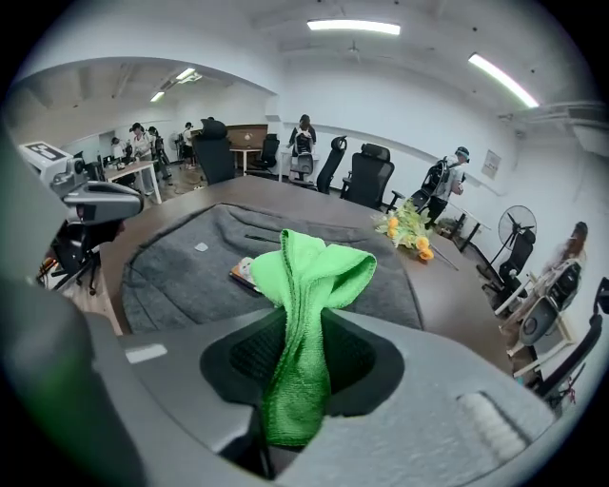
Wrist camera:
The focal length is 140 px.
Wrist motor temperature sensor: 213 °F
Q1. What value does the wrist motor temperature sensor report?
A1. 213 °F.

Q2. Camera distance of pixel (181, 302)?
A2. Close to 0.15 meters.

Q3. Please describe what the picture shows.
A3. A fisheye view shows a gripper with a green cloth in front of it, above a brown table bearing a grey garment and flowers, in a white-walled room with office chairs and several people.

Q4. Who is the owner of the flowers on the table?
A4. The photo cannot tell.

Q5. Which is nearer to us in this shot, the green cloth located at (304, 285) or the backpack located at (181, 257)?
A5. The green cloth is in front.

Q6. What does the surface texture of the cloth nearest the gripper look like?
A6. It has a soft, finely textured surface with folds.

